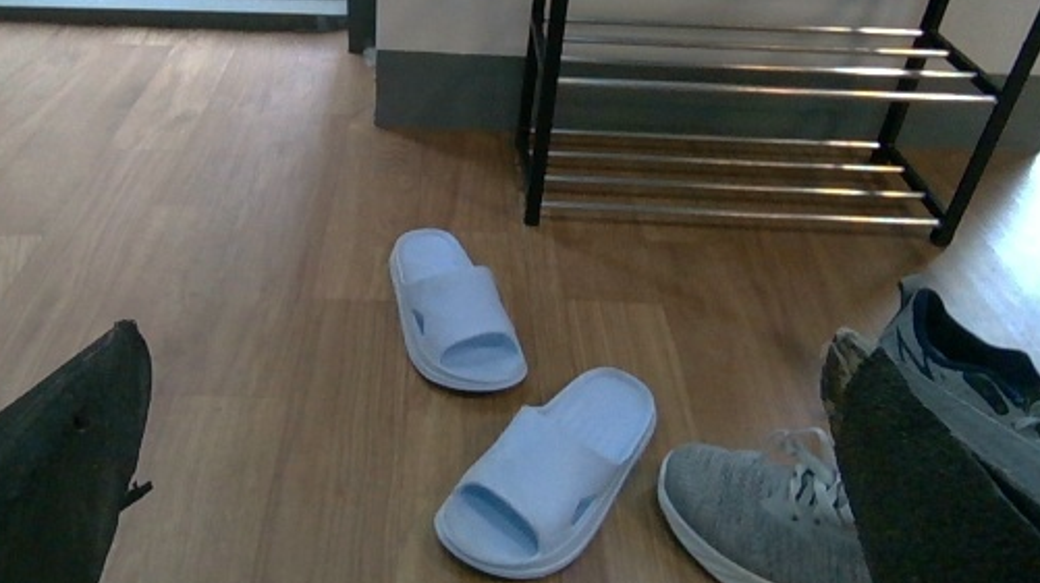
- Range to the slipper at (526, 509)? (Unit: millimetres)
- Looks like 578 mm.
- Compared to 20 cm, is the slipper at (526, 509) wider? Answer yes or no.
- No.
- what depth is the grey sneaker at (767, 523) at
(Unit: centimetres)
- 57.9 cm, roughly.
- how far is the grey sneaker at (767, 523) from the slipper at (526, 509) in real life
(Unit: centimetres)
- I'd say 17.1 cm.
